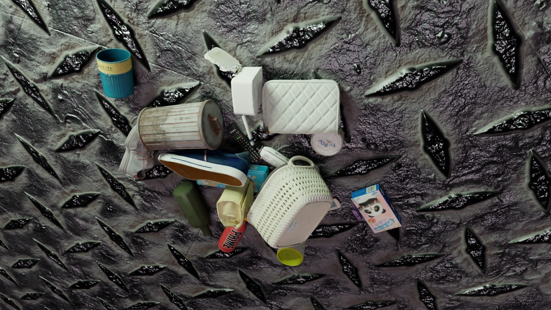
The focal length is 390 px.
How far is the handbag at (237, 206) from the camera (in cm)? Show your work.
Opposite edges: (248, 179), (228, 226)
True size across the view: about 14.9 cm
Apparent size = sqrt((248 - 228)^2 + (226 - 179)^2) = 51 px
Distance from the camera = focal length * true size / apparent size = 390 * 14.9 / 51 = 113.9 cm
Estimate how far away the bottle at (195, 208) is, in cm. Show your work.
Opposite edges: (181, 182), (209, 236)
True size across the view: about 19.9 cm
Apparent size = sqrt((209 - 181)^2 + (236 - 182)^2) = 61 px
Distance from the camera = focal length * true size / apparent size = 390 * 19.9 / 61 = 127.2 cm
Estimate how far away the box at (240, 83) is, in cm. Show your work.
Opposite edges: (216, 46), (253, 115)
True size across the view: about 18.8 cm
Apparent size = sqrt((253 - 216)^2 + (115 - 46)^2) = 78 px
Distance from the camera = focal length * true size / apparent size = 390 * 18.8 / 78 = 94.0 cm
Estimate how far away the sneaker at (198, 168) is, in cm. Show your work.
Opposite edges: (158, 158), (249, 166)
True size across the view: about 25.6 cm
Apparent size = sqrt((249 - 158)^2 + (166 - 158)^2) = 91 px
Distance from the camera = focal length * true size / apparent size = 390 * 25.6 / 91 = 109.7 cm
